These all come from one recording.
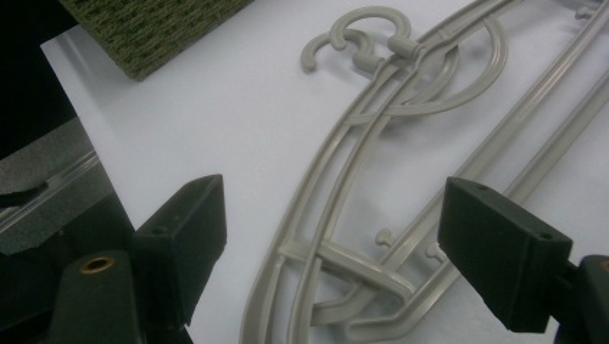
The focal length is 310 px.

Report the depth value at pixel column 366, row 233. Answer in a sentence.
I'd say 19.2 cm.
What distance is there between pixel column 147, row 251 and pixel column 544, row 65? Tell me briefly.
Just about 28.1 cm.
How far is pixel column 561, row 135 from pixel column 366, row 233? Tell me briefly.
13.8 cm
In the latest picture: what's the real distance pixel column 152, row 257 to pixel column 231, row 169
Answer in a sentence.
It's about 18.0 cm.
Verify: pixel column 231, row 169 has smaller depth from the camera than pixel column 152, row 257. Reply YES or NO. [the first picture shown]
NO.
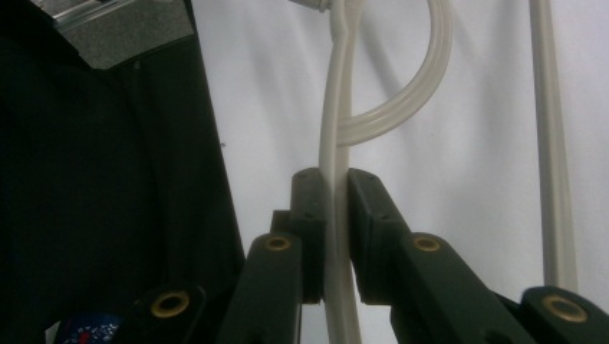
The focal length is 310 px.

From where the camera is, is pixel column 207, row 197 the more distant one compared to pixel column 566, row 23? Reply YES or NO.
YES.
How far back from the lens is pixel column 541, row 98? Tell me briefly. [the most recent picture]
About 17.6 cm.
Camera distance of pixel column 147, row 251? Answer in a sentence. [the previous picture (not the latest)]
The camera is 6.4 cm from pixel column 147, row 251.
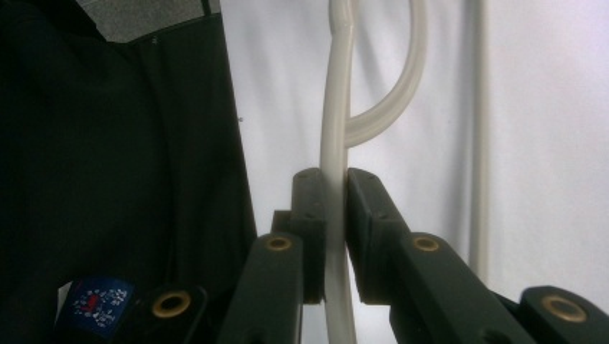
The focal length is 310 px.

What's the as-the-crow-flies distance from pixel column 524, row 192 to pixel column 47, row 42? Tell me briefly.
Around 36.4 cm, point to point.
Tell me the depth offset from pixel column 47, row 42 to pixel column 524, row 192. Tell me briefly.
Around -9.0 cm, I think.
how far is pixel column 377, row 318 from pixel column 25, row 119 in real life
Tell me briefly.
28.3 cm or so.
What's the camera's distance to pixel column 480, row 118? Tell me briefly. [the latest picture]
About 18.0 cm.
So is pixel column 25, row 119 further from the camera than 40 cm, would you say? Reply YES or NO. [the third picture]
NO.
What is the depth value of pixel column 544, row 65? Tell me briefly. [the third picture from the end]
Roughly 22.7 cm from the viewpoint.
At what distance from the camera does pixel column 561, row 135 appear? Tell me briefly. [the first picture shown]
Maybe 19.5 cm.
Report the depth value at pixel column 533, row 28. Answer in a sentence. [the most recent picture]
Pixel column 533, row 28 sits about 18.8 cm away.
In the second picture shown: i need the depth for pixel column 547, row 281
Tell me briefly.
Roughly 15.0 cm.
